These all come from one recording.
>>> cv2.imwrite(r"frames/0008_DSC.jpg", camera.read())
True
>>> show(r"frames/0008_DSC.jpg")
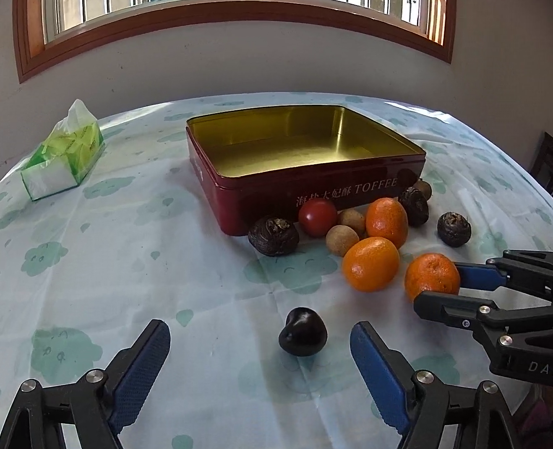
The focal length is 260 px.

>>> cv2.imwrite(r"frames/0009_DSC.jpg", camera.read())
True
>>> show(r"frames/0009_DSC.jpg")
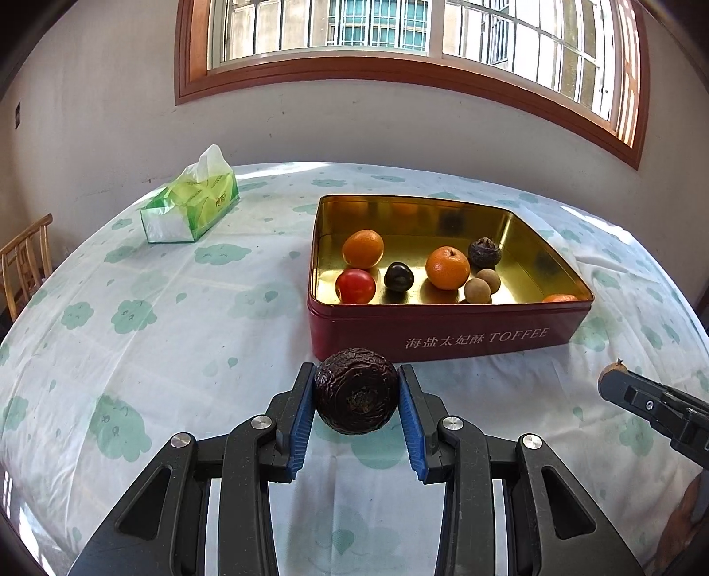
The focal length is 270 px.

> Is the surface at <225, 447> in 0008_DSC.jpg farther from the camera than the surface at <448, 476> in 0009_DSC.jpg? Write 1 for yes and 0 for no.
1
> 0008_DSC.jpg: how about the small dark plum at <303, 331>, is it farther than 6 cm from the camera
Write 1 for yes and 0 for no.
1
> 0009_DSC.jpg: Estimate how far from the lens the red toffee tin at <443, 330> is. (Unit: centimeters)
16.1 cm
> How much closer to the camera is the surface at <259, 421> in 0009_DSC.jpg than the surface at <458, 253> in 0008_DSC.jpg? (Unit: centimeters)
12.3 cm
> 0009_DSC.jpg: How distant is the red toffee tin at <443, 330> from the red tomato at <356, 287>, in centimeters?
7.3 cm
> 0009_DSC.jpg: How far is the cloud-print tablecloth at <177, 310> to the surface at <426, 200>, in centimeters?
27.6 cm
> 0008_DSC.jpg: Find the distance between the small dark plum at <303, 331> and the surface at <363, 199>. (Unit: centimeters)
16.1 cm
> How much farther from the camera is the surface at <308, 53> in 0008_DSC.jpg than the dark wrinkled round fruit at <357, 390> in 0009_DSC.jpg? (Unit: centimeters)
55.4 cm
